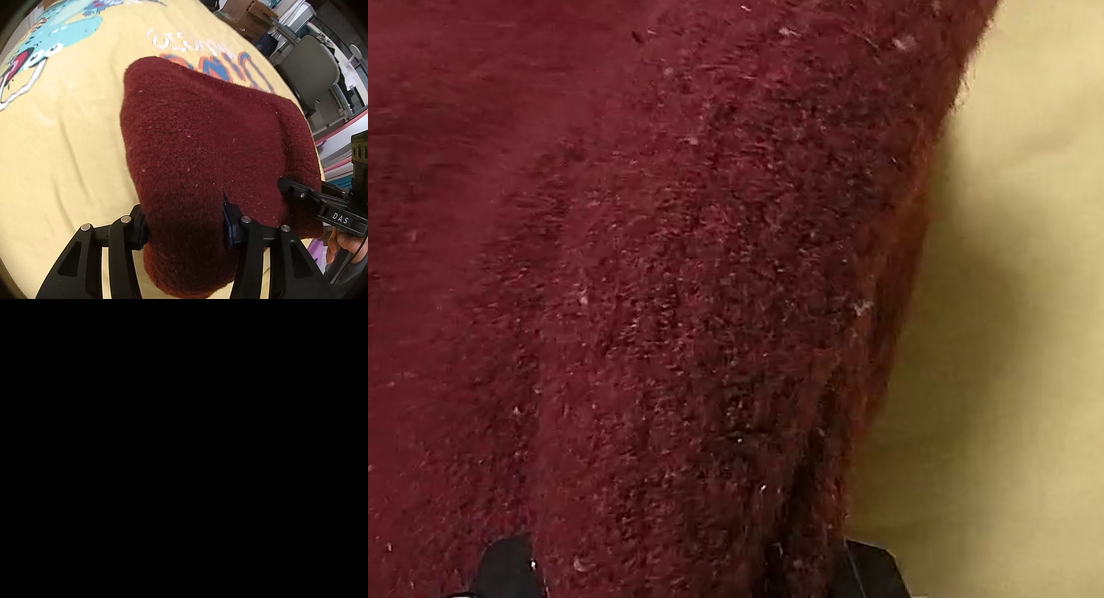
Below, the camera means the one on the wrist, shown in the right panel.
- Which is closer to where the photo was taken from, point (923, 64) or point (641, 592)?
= point (641, 592)
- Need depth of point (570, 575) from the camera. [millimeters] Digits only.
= 76
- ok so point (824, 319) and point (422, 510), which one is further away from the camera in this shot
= point (422, 510)
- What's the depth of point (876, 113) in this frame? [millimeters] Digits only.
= 101
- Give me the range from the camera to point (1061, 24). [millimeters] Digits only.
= 207
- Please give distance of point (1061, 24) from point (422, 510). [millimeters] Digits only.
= 237
